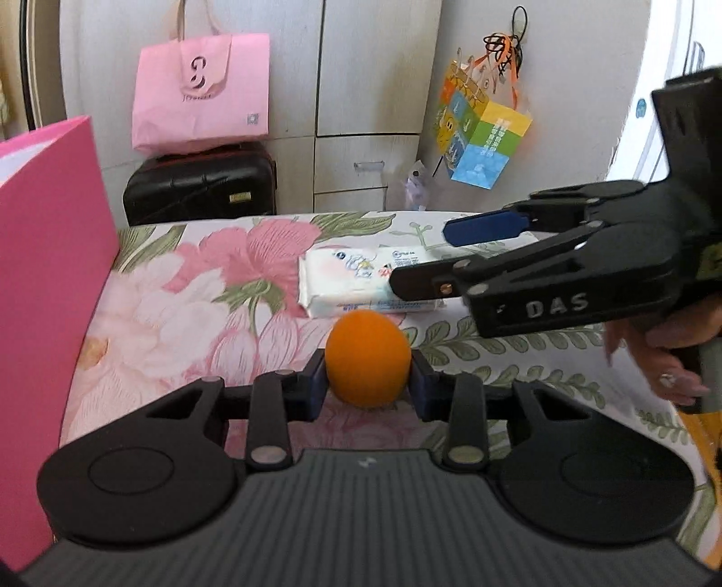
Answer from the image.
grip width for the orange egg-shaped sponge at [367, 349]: 3cm.
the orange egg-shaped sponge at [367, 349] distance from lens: 12cm.
